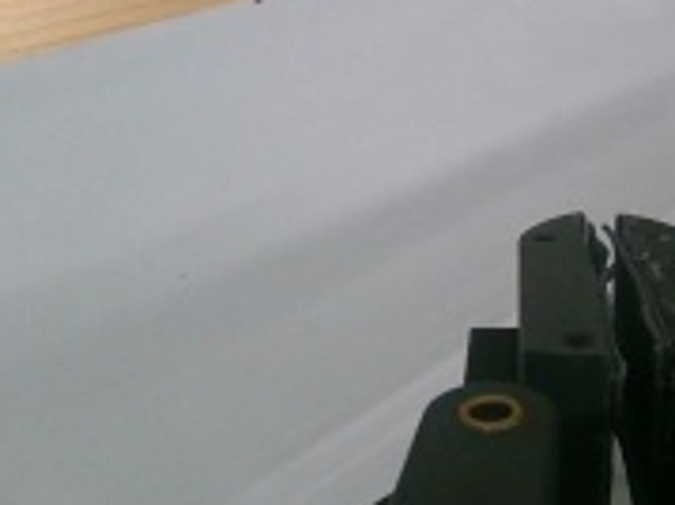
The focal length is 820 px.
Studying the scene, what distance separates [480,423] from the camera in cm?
7.2

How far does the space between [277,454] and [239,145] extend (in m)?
0.09

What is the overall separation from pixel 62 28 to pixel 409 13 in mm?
109

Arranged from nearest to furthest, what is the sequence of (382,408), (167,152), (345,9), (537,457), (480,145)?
(537,457) < (382,408) < (167,152) < (480,145) < (345,9)

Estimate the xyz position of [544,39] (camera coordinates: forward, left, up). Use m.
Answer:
(0.293, -0.076, 0.078)

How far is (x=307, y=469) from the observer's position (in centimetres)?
19.6

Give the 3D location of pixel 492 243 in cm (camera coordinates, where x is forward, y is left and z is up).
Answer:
(24.0, -4.6, 0.3)

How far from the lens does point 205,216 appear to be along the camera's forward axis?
0.747ft

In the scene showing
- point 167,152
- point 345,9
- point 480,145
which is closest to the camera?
point 167,152

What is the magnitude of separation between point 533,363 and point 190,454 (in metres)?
0.13

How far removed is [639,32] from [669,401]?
0.27 meters

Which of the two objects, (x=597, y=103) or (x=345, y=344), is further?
(x=597, y=103)

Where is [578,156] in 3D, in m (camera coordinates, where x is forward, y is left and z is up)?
(0.266, -0.081, 0.032)

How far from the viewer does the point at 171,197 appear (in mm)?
229

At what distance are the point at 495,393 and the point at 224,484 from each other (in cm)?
12.8

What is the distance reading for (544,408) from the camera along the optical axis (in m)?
0.07

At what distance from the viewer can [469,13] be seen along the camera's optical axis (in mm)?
292

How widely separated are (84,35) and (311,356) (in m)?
0.14

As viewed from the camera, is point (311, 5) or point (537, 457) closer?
point (537, 457)

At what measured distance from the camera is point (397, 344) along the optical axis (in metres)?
0.22

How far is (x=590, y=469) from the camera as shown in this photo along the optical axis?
0.253 ft

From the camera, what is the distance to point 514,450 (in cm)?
6.8

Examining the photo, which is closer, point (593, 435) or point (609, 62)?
point (593, 435)
